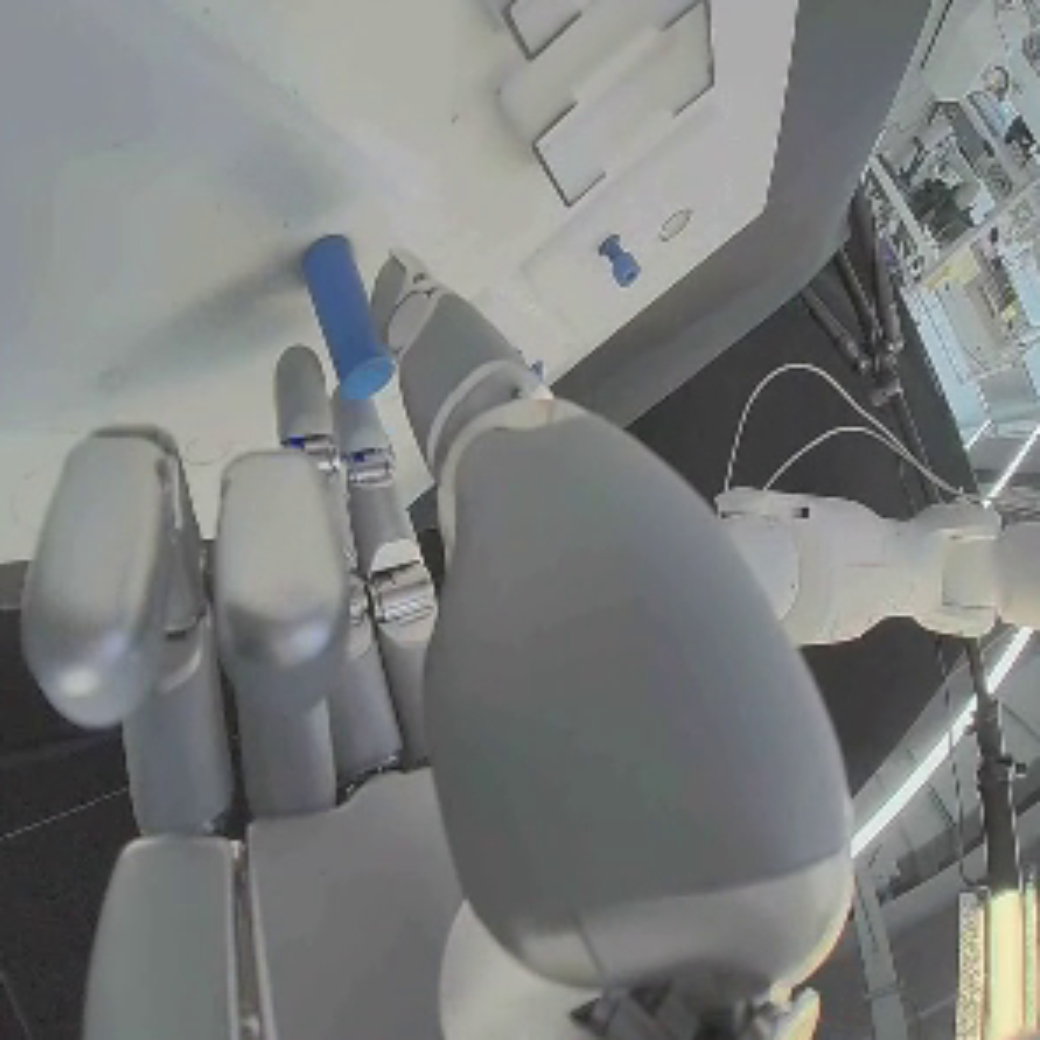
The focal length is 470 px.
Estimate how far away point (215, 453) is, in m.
0.203
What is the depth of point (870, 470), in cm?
60.4
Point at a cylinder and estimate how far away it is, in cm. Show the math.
Location: (365, 362)
Opposite edges: (323, 238), (371, 392)
Apparent size = √((371 − 323)² + (392 − 238)²) = 161 px
Actual size ≈ 4.2 cm
Depth = focal length × actual size / apparent size = 470 × 4.2 / 161 = 12.3 cm
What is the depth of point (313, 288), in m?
0.129
